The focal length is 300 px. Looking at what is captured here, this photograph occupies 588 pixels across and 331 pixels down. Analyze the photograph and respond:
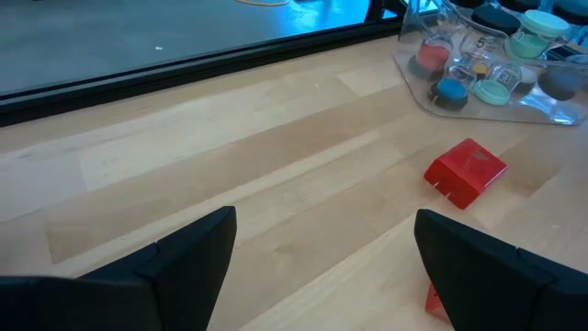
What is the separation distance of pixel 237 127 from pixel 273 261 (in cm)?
13.7

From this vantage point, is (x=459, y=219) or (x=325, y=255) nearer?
(x=325, y=255)

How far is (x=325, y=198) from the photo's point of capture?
248 millimetres

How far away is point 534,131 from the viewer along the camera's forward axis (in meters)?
0.354

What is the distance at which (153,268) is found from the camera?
0.062 metres

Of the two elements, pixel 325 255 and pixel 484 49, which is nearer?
pixel 325 255

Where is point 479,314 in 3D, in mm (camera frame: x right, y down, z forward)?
(46, 37, 74)

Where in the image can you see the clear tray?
(478, 87)

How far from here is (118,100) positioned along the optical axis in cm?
28.4

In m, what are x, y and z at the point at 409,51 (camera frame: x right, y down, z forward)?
(0.158, -0.164, 0.416)

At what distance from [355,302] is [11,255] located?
221 millimetres

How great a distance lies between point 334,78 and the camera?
0.364m

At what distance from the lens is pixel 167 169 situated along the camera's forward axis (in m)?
0.243

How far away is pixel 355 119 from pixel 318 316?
20.2cm

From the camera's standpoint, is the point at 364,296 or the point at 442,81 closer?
the point at 364,296

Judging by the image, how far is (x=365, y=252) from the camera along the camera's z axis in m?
0.222

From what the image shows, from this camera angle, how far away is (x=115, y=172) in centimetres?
23.4

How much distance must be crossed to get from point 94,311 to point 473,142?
1.035 feet
